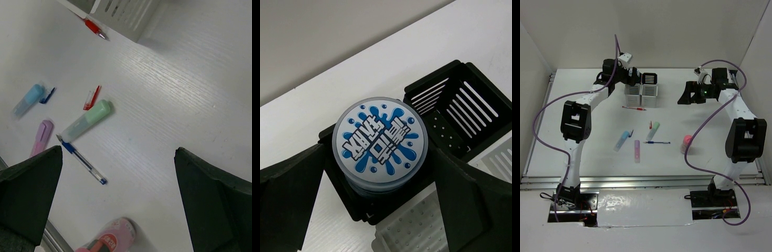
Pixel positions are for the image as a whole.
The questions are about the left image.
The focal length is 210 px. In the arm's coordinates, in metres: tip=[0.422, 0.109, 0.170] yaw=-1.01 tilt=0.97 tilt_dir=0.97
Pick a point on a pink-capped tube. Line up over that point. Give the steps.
Pink-capped tube: at (111, 239)
Where the gripper would land: (178, 137)
Offset right in the picture ≈ -0.076 m
Offset up in the picture ≈ -0.138 m
Picture right, in the arm's axes = (cos(yaw), sin(yaw)) = (cos(-1.01), sin(-1.01)) = (0.532, -0.847)
Picture up, in the arm's axes = (-sin(yaw), cos(yaw)) = (0.847, 0.532)
Move = offset right * picture right + offset up * picture up = -0.076 * (0.532, -0.847) + (-0.138) * (0.847, 0.532) = (-0.157, -0.009) m
Target = tip + move = (0.422, 0.109) + (-0.157, -0.009) = (0.265, 0.100) m
Length of the move = sqrt((-0.157)^2 + (-0.009)^2) = 0.157 m
Lined up before the move (within 0.02 m)? 0.157 >= 0.02, so no
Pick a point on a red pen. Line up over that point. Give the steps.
Red pen: at (94, 28)
Where the gripper would land: (178, 137)
Offset right in the picture ≈ -0.137 m
Offset up in the picture ≈ 0.173 m
Picture right, in the arm's axes = (cos(yaw), sin(yaw)) = (cos(-1.01), sin(-1.01)) = (0.532, -0.847)
Picture up, in the arm's axes = (-sin(yaw), cos(yaw)) = (0.847, 0.532)
Move = offset right * picture right + offset up * picture up = -0.137 * (0.532, -0.847) + 0.173 * (0.847, 0.532) = (0.074, 0.208) m
Target = tip + move = (0.422, 0.109) + (0.074, 0.208) = (0.496, 0.317) m
Length of the move = sqrt(0.074^2 + 0.208^2) = 0.221 m
Lined up before the move (within 0.02 m)? 0.221 >= 0.02, so no
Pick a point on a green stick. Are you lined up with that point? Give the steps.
Green stick: at (87, 120)
Where the gripper would land: (178, 137)
Offset right in the picture ≈ -0.147 m
Offset up in the picture ≈ 0.022 m
Picture right, in the arm's axes = (cos(yaw), sin(yaw)) = (cos(-1.01), sin(-1.01)) = (0.532, -0.847)
Picture up, in the arm's axes = (-sin(yaw), cos(yaw)) = (0.847, 0.532)
Move = offset right * picture right + offset up * picture up = -0.147 * (0.532, -0.847) + 0.022 * (0.847, 0.532) = (-0.060, 0.136) m
Target = tip + move = (0.422, 0.109) + (-0.060, 0.136) = (0.362, 0.245) m
Length of the move = sqrt((-0.060)^2 + 0.136^2) = 0.149 m
Lined up (within 0.02 m)? 0.149 >= 0.02, so no
